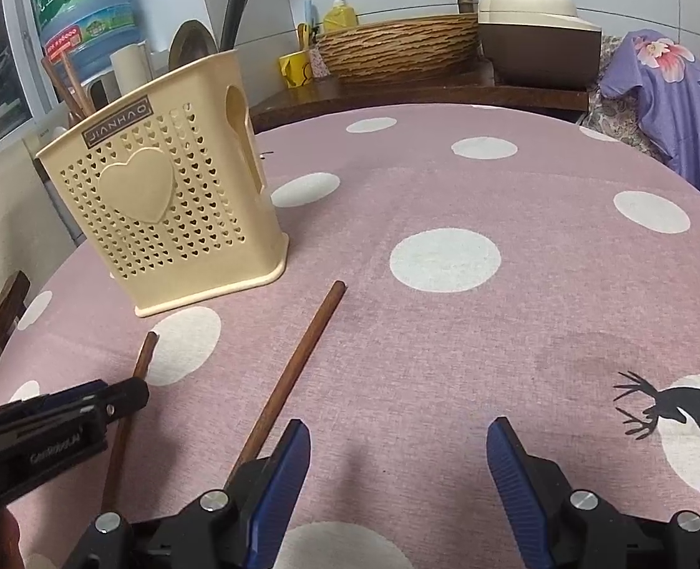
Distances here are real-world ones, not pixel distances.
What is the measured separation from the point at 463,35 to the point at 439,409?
0.795 meters

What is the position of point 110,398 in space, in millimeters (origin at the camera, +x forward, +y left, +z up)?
(162, 125, -53)

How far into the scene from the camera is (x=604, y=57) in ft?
1.765

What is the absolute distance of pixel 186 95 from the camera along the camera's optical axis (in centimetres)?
17.9

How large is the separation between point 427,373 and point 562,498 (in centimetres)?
11.1

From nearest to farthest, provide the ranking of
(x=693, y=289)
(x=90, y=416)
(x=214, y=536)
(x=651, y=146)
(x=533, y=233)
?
(x=214, y=536) < (x=90, y=416) < (x=693, y=289) < (x=533, y=233) < (x=651, y=146)

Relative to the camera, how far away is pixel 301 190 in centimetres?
38.0

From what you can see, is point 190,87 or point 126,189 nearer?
point 190,87

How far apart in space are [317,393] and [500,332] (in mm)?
98

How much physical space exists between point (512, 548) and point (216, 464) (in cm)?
13.8

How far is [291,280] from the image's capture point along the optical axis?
0.264 meters

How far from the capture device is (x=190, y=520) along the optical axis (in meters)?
0.065

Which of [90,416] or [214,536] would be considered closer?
[214,536]

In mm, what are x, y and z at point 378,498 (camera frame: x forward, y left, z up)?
(136, -10, -85)

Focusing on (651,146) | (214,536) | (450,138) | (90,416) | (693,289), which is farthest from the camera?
(651,146)

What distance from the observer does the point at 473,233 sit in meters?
0.258

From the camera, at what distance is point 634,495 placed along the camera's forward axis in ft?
0.337

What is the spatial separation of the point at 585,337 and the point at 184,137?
24.4 cm

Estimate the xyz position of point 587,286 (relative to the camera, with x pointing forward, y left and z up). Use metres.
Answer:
(0.195, -0.138, 0.002)

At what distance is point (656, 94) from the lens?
1.472ft

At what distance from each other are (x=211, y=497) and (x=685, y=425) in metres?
0.189

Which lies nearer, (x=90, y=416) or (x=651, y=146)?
(x=90, y=416)

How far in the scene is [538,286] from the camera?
20.4 centimetres
